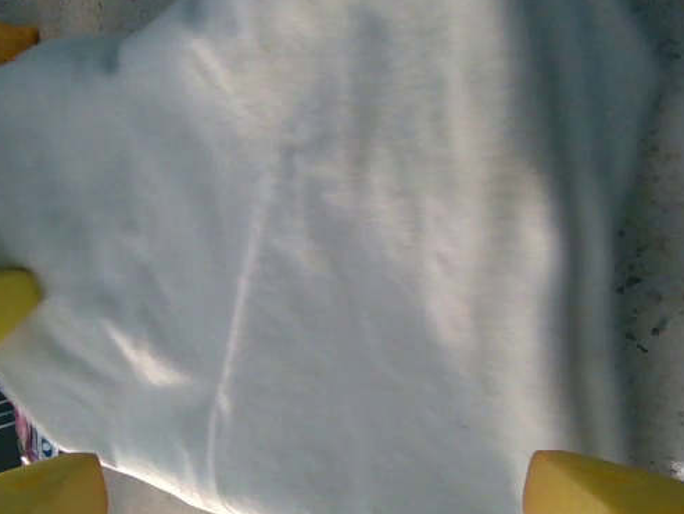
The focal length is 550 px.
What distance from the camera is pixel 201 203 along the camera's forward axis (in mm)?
193

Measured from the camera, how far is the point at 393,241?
6.00 inches

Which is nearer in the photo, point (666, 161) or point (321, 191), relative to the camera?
point (666, 161)

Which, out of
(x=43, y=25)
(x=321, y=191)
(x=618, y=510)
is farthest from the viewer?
(x=43, y=25)

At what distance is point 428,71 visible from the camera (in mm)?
135

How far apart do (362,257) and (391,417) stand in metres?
0.048

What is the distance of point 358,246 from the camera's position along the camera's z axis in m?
0.160

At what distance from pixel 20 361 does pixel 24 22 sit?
300 millimetres

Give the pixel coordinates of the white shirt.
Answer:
[304, 259]

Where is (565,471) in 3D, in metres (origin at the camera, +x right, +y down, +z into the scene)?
(0.033, 0.032, 0.081)

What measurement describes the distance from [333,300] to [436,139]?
0.059 meters

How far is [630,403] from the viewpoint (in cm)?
12.5

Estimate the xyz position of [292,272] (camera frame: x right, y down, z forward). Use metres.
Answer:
(-0.016, 0.005, 0.174)

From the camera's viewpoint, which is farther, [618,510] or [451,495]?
[451,495]

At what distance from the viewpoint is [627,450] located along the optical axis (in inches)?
4.97

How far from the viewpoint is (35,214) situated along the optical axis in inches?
8.74

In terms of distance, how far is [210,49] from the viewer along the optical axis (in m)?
0.173
